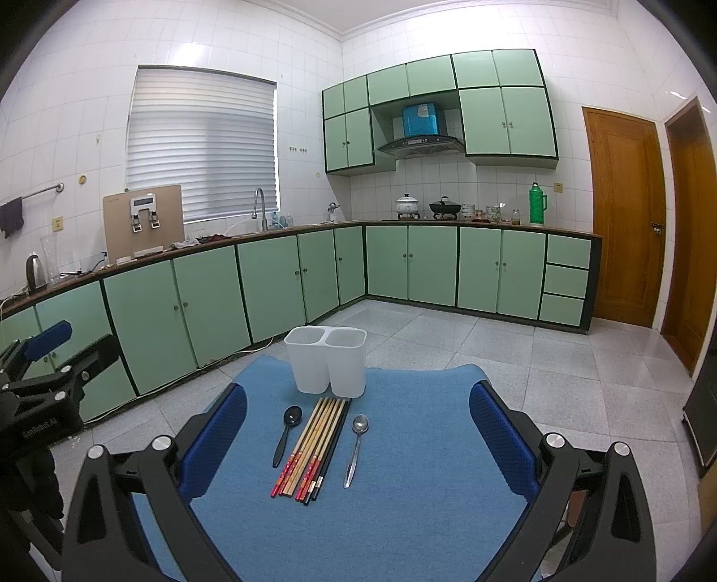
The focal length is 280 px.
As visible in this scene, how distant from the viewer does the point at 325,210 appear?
9.609 ft

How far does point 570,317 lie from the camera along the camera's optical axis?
168.9 cm

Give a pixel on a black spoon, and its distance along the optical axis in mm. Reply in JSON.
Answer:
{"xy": [287, 428], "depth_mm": 434}

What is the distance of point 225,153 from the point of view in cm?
186.3

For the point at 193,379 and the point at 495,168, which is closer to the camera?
the point at 193,379

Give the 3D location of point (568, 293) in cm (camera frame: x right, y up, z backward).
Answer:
(161.2, 8.3, -165.8)

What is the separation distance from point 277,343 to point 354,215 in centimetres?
202.3

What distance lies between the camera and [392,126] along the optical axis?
2.61 m

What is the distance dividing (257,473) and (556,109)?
10.341ft

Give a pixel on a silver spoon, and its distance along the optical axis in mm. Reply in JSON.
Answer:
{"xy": [355, 448], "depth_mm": 390}

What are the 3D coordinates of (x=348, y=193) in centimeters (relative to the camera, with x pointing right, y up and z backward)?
(-11.7, 137.4, -321.3)

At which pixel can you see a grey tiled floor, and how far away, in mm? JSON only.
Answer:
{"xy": [560, 358], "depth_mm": 1413}

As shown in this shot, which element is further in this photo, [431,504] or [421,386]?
[421,386]

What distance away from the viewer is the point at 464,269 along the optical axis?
85.21 inches

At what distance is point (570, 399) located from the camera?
3.426 feet

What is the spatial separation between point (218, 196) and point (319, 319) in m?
1.37

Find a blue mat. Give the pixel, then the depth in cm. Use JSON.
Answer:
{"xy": [412, 493], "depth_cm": 30.0}

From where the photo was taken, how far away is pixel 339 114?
2.48m

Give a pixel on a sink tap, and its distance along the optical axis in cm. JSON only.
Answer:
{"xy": [264, 210], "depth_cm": 212.5}

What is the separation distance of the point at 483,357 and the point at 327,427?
141.0cm

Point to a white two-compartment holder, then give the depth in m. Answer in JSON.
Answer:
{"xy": [326, 366], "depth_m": 0.519}

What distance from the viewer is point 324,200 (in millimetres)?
2896

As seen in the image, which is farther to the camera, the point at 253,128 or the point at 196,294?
the point at 253,128
